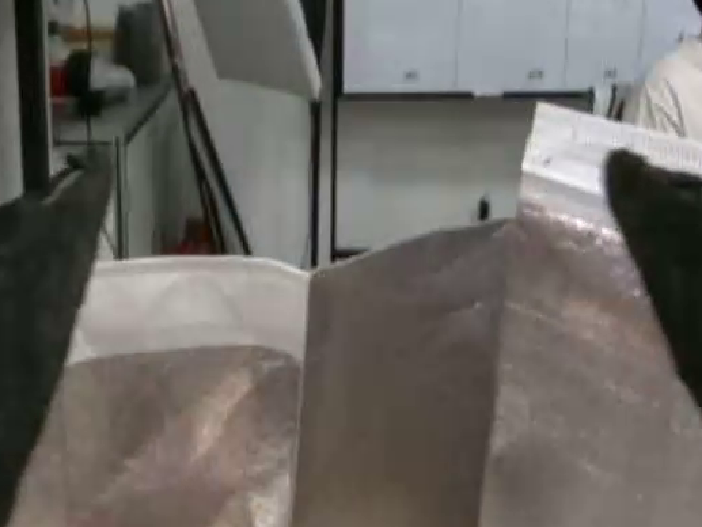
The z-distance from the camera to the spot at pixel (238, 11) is 169 cm.
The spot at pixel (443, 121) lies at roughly 297 cm from the camera.
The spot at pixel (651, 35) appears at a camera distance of 282 cm.
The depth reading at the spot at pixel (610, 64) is 283 cm.
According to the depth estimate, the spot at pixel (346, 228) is 305 cm from the camera.
